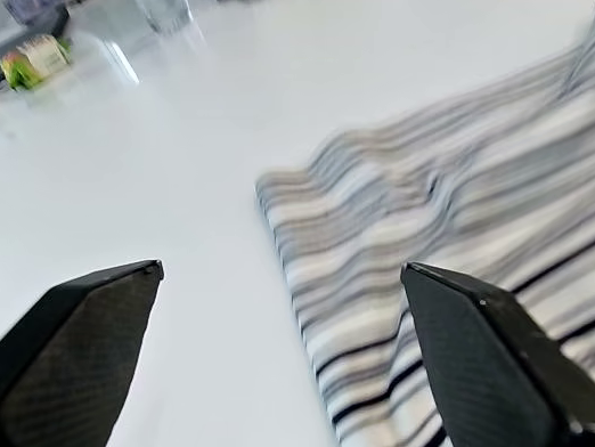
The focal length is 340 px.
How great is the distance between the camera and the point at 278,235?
199 mm

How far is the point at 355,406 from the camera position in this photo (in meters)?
0.125

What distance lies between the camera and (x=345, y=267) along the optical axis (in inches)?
6.69

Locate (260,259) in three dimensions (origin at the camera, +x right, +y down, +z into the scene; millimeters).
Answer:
(-21, 20, 191)

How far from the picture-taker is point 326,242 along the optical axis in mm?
185

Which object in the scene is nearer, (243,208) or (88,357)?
(88,357)

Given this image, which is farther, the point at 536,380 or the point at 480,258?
the point at 480,258

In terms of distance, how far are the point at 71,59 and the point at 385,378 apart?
0.714 meters

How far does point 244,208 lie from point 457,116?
143 millimetres

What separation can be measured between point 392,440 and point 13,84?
2.295 feet

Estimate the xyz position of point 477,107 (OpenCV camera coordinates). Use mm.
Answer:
(109, -70, 220)

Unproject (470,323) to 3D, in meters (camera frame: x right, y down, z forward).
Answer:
(0.033, 0.019, 0.065)

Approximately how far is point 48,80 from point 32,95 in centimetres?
3.6

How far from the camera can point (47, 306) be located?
62 mm

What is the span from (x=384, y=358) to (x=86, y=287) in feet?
0.364

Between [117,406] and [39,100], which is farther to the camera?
[39,100]

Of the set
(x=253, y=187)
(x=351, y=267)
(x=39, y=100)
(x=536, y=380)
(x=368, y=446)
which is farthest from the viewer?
(x=39, y=100)

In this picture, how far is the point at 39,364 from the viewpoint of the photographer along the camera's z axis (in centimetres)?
5.2

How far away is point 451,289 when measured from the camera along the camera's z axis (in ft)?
0.237

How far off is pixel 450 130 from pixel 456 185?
0.051 m

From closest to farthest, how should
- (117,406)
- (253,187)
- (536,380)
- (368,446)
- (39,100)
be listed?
(536,380) < (117,406) < (368,446) < (253,187) < (39,100)

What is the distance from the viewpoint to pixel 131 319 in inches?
3.20

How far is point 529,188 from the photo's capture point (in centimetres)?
16.6
